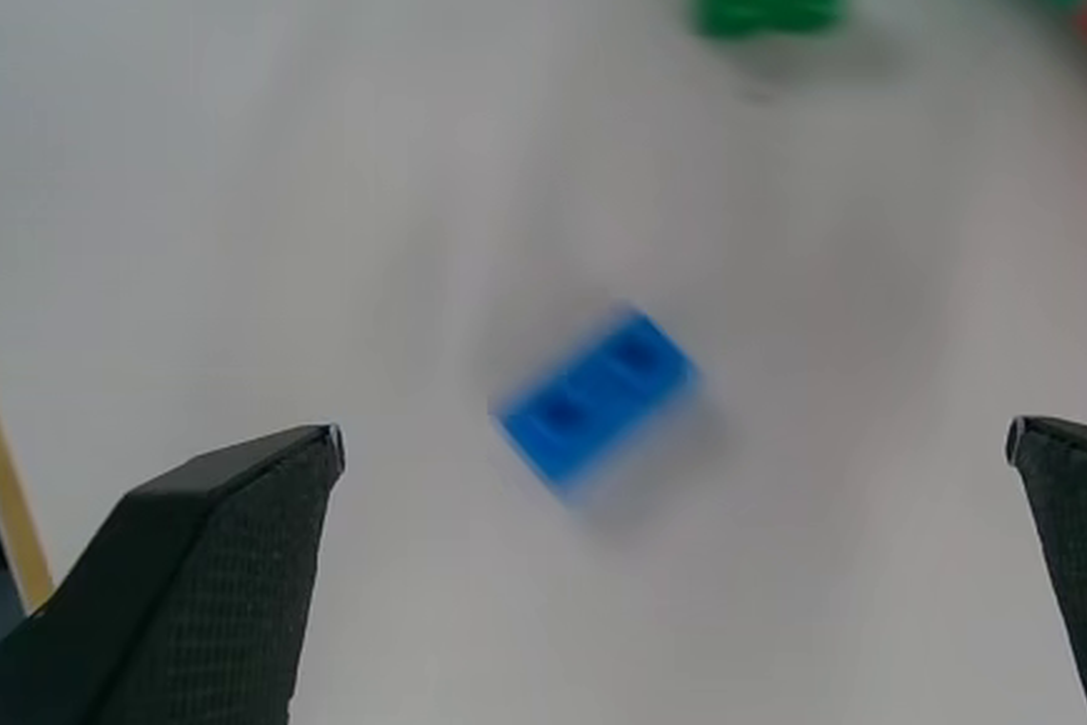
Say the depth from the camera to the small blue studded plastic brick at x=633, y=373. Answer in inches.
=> 7 inches
